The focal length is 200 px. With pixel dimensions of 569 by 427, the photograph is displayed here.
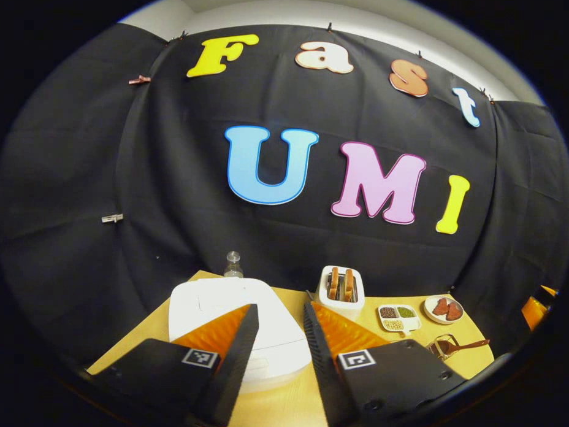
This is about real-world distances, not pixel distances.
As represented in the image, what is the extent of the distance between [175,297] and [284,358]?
25.6 cm

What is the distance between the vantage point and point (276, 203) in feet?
2.269

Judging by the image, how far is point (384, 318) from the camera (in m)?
0.504

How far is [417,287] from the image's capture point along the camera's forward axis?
27.62 inches

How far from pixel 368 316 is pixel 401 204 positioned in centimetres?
47.0

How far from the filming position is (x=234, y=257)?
55.3cm

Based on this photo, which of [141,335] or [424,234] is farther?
[424,234]

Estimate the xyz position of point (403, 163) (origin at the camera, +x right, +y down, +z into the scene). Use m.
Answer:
(0.433, -0.207, 0.601)

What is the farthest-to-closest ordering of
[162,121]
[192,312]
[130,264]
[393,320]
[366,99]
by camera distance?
1. [130,264]
2. [162,121]
3. [366,99]
4. [393,320]
5. [192,312]

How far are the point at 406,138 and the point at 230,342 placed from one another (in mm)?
784

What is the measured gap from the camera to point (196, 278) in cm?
68.4

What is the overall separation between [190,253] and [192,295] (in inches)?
17.89

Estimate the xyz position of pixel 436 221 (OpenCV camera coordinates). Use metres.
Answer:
(0.628, 0.033, 0.633)

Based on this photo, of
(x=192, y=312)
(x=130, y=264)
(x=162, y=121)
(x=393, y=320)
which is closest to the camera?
(x=192, y=312)

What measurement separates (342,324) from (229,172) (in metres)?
0.679

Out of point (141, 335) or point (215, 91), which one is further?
point (215, 91)

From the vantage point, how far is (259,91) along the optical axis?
0.603m

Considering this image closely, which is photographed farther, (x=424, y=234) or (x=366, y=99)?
(x=424, y=234)

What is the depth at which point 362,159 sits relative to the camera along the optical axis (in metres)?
0.626

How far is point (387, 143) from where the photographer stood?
23.41 inches

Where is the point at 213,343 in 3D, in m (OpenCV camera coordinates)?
(-0.038, 0.080, 0.080)

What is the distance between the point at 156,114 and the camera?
1.997 ft

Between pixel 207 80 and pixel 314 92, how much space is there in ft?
1.484
